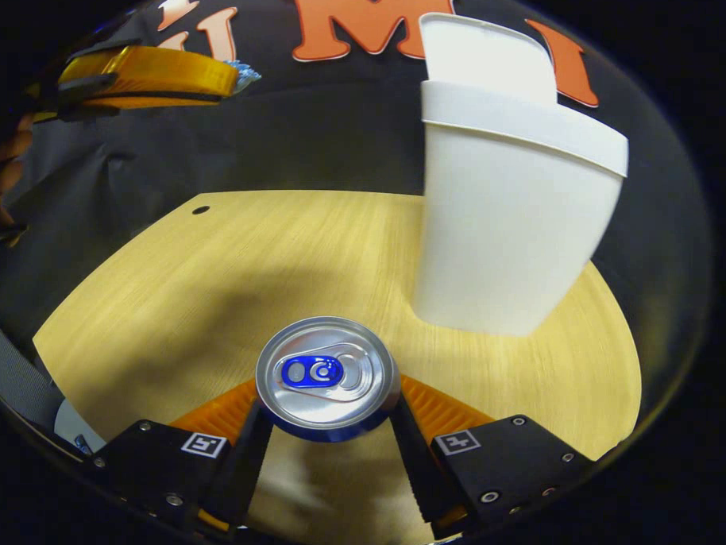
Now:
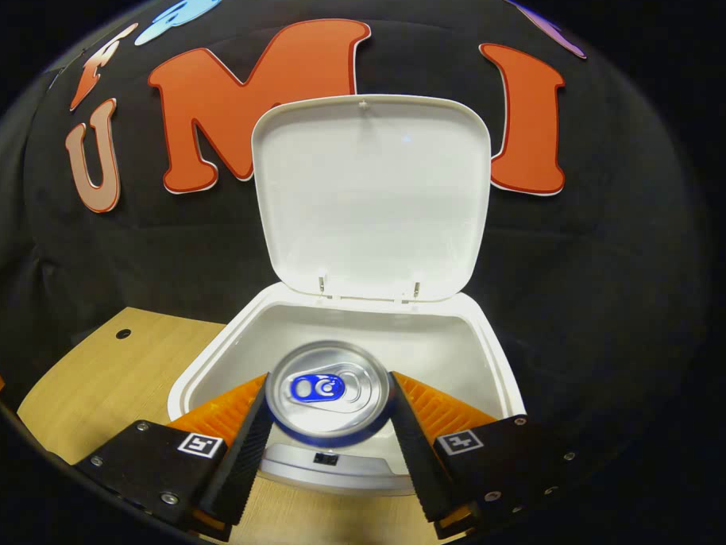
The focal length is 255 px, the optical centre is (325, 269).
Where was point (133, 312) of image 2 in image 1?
[208, 195]
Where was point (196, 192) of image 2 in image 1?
[326, 60]
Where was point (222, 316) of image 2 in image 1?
[318, 180]
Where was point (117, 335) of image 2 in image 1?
[193, 212]
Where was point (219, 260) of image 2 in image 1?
[335, 118]
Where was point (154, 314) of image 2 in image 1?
[233, 192]
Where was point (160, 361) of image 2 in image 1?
[254, 220]
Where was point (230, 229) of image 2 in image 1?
[354, 90]
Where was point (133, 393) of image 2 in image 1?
[224, 248]
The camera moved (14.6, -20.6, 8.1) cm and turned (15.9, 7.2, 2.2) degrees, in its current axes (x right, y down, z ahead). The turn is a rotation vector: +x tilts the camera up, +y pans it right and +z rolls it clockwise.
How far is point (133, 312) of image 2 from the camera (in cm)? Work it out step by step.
In image 1: (208, 195)
Lens distortion: too large to triangulate
Estimated depth ≈ 64.7 cm
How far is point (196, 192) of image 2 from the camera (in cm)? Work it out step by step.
In image 1: (326, 60)
Lens distortion: too large to triangulate
Estimated depth ≈ 35.9 cm
